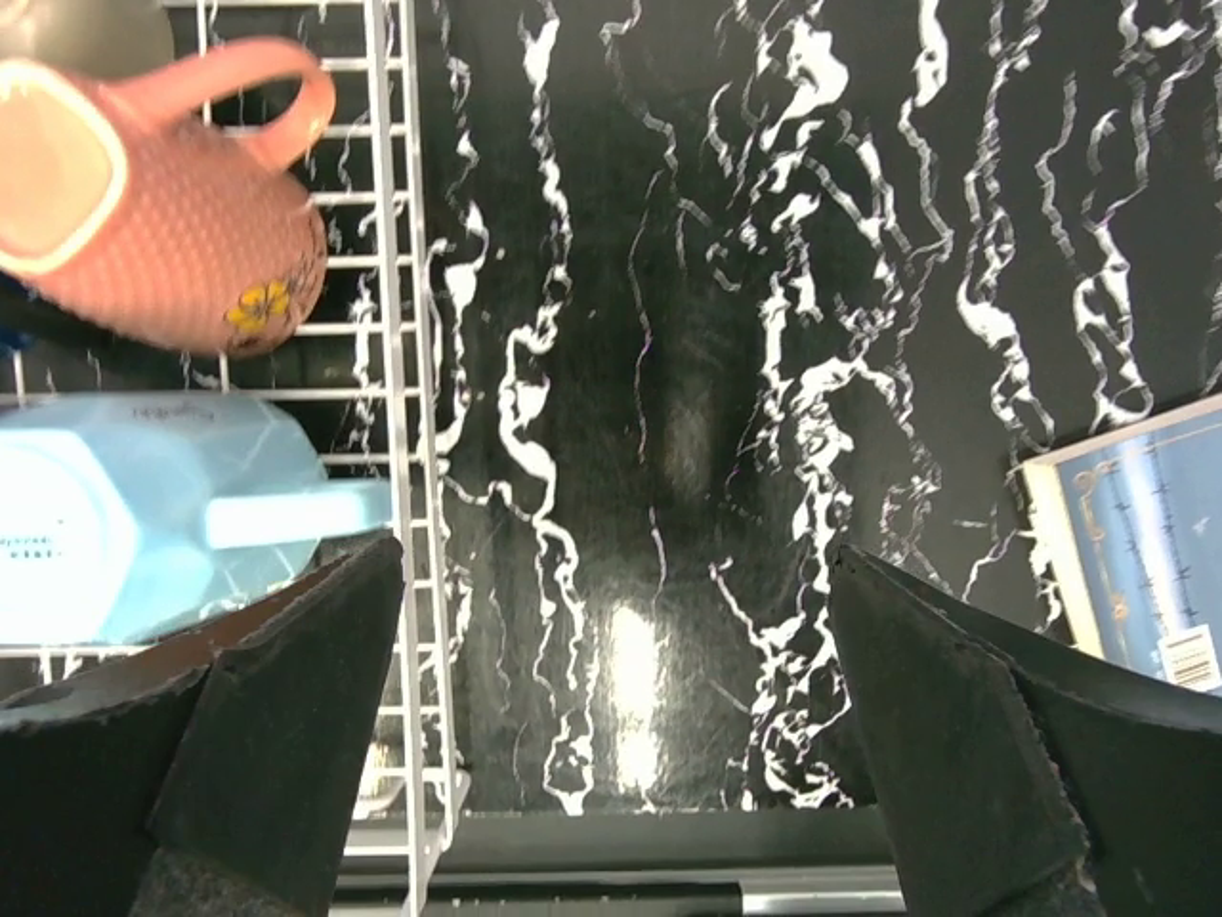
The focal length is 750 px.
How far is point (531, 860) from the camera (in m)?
0.37
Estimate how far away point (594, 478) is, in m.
0.35
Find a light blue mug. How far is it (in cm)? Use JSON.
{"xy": [159, 511], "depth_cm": 20.6}
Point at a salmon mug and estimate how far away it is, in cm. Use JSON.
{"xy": [172, 230], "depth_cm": 21.5}
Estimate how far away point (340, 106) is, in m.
0.34
